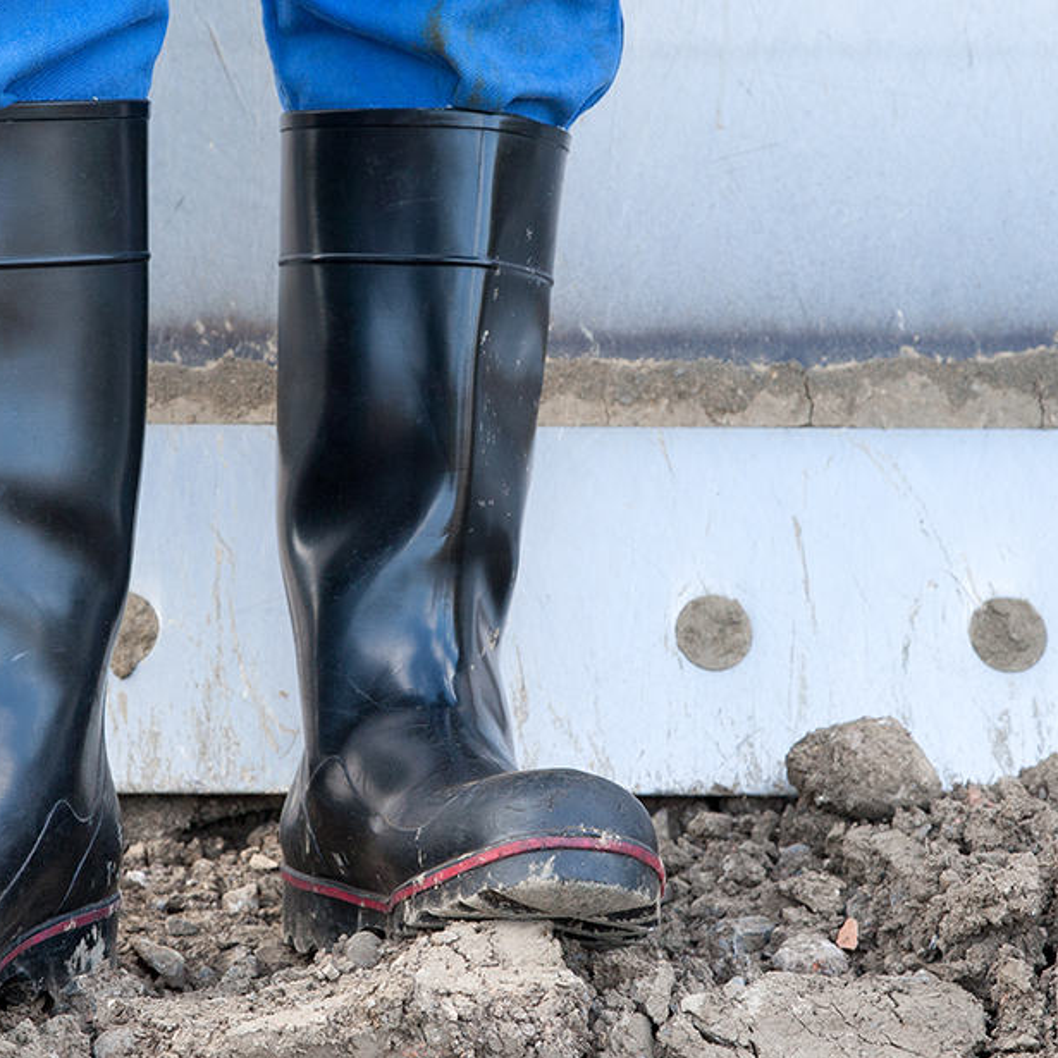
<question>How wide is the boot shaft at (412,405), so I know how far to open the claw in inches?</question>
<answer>Approx. 4.6 inches.</answer>
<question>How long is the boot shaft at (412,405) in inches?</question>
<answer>Approx. 10.7 inches.</answer>
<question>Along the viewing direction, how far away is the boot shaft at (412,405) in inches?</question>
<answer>Approx. 39.8 inches.</answer>
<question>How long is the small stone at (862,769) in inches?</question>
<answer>Approx. 3.2 inches.</answer>
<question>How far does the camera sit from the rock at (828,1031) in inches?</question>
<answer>Approx. 36.0 inches.</answer>
